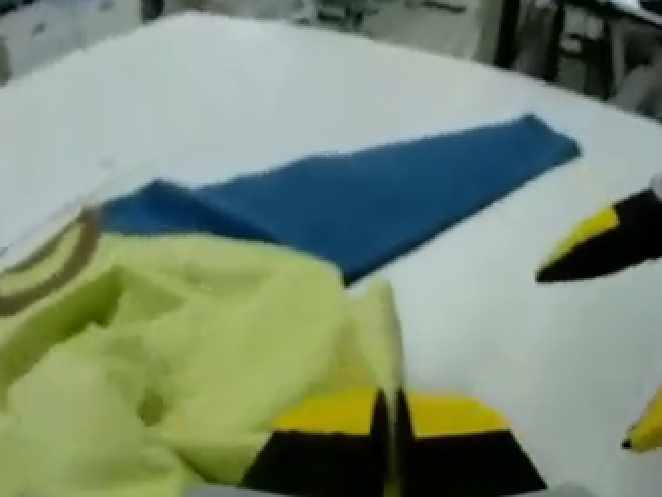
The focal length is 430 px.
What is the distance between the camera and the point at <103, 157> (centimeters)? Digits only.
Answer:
39
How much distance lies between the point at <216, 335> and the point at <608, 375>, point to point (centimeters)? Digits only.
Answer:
21
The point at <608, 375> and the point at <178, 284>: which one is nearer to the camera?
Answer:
point at <608, 375>
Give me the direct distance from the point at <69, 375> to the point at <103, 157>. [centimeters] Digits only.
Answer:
28
